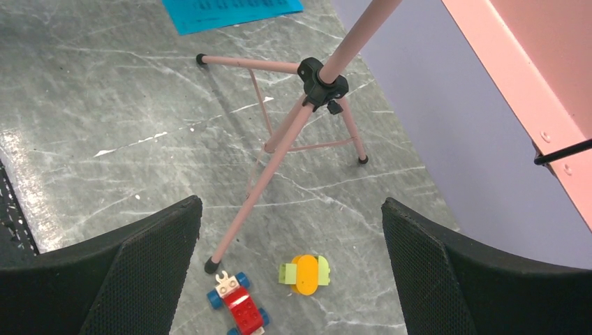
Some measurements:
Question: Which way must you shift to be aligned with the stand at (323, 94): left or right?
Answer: right

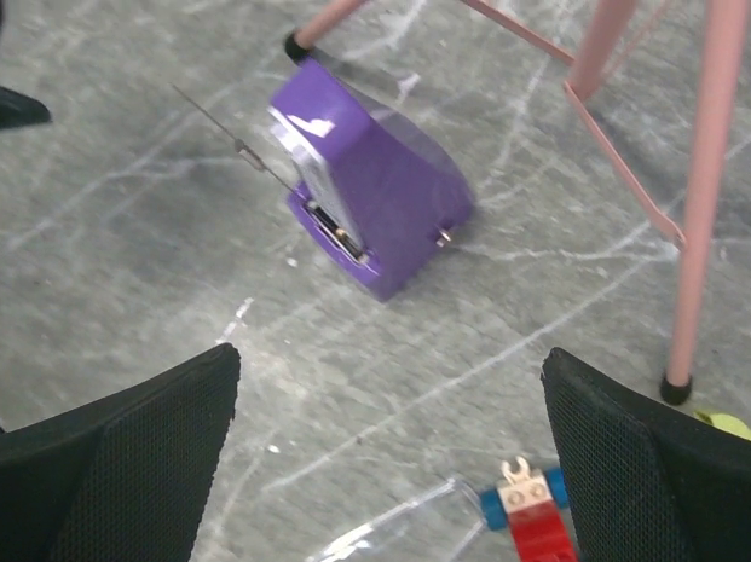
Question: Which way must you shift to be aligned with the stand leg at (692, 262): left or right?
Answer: right

